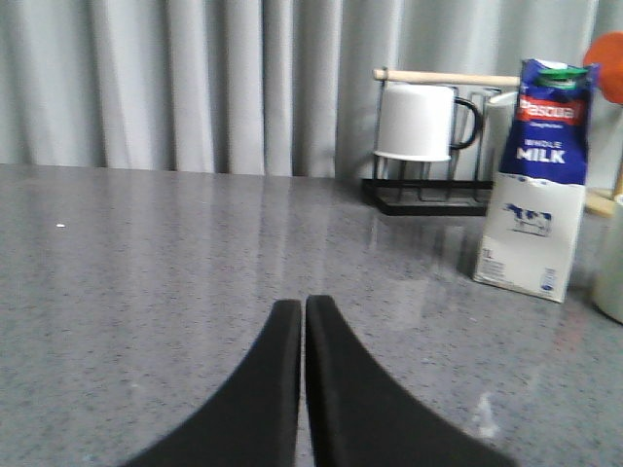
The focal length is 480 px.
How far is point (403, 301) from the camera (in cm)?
41.4
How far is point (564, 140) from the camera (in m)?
0.395
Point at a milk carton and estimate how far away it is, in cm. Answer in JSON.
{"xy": [537, 197], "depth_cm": 41.1}
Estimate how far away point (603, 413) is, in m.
0.297
